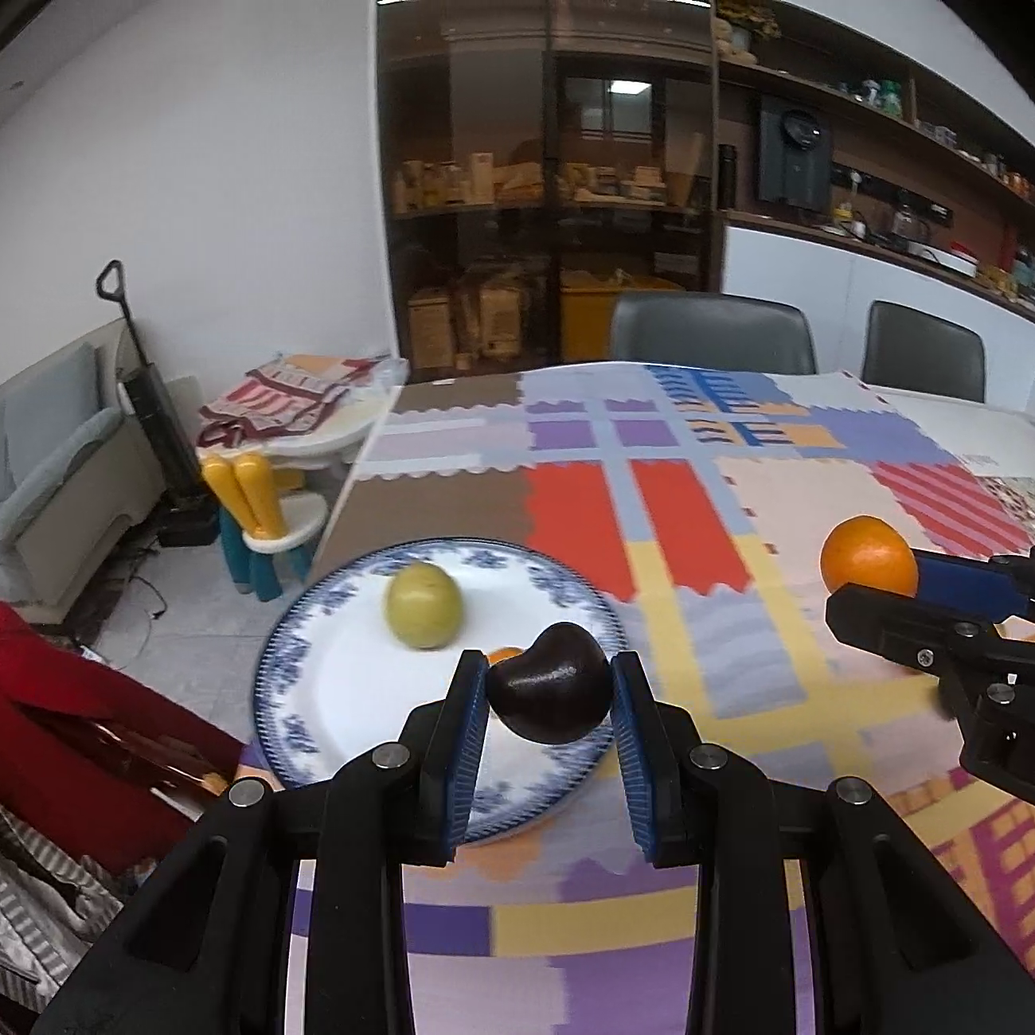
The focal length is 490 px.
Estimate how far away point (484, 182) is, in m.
0.986
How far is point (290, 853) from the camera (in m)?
0.060
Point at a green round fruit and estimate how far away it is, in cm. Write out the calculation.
Pixel: (423, 598)
Endpoints: (424, 562), (424, 649)
Size in pixels = 649 - 562 = 87 px
Physical size: about 4.9 cm
Depth = focal length * physical size / size in pixels = 490 * 4.9 / 87 = 27.6 cm
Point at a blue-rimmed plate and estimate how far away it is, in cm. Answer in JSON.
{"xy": [335, 684], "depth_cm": 25.6}
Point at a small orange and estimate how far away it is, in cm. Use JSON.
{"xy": [865, 551], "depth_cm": 13.0}
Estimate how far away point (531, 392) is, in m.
0.590
